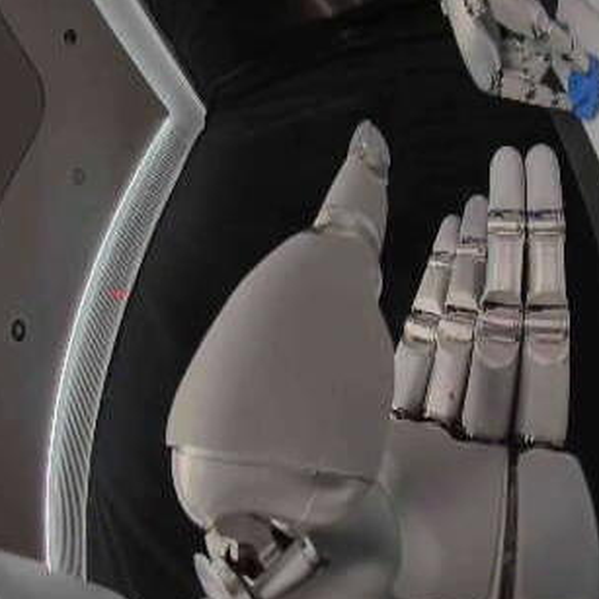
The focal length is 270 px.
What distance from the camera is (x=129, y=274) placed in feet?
4.179

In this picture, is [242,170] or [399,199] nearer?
[399,199]

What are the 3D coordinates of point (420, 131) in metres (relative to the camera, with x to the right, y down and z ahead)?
(0.422, -0.492, 0.815)

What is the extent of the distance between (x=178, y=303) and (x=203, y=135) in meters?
0.937

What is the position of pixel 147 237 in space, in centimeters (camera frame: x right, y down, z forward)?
(-83.8, -24.5, 134.4)

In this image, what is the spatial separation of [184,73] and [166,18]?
0.312m

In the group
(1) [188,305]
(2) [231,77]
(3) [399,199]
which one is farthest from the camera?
(2) [231,77]

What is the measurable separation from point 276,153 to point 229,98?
0.771 metres

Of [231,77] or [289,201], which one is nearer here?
[289,201]

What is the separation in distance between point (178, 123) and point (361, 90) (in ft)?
3.663

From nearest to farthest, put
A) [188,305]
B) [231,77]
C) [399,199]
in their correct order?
[399,199] → [188,305] → [231,77]

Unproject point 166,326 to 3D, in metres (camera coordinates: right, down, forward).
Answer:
(-0.566, 0.098, 1.087)

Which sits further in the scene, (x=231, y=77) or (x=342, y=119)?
(x=231, y=77)

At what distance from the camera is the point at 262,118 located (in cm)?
130.1

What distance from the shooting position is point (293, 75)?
1.333 metres

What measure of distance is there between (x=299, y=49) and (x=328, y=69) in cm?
23.3

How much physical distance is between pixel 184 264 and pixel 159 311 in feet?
0.662

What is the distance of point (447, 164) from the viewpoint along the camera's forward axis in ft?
2.353

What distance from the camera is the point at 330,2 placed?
1.016 meters

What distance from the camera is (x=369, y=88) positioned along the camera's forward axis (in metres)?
1.015

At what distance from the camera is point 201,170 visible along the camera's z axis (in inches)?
54.09

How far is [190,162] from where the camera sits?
1.476 meters

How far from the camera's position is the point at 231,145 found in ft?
4.375
